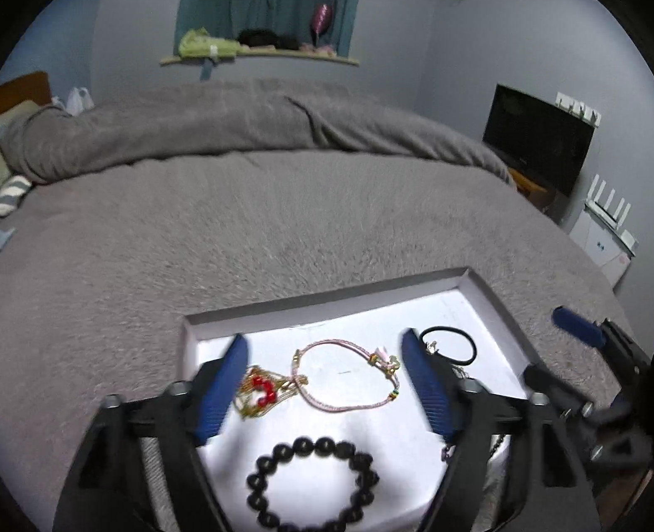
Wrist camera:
**Question:** The surface at (322, 313) is less than 6 inches from camera, true?
**Answer:** no

**Question:** Camera-to-surface at (379, 433) range?
**Answer:** The surface at (379, 433) sits about 6.3 inches away.

**Question:** How far is the surface at (388, 264) from where the picture was taken?
**Answer:** Around 11.9 inches.

**Question:** I'd like the distance from the camera to the surface at (410, 116).
**Answer:** Roughly 26.8 inches from the viewpoint.

**Question:** What's the distance to the surface at (341, 163) from the camera position?
**Answer:** Estimated at 21.0 inches.

**Question:** Camera-to-surface at (243, 94) range?
**Answer:** Approximately 30.0 inches.

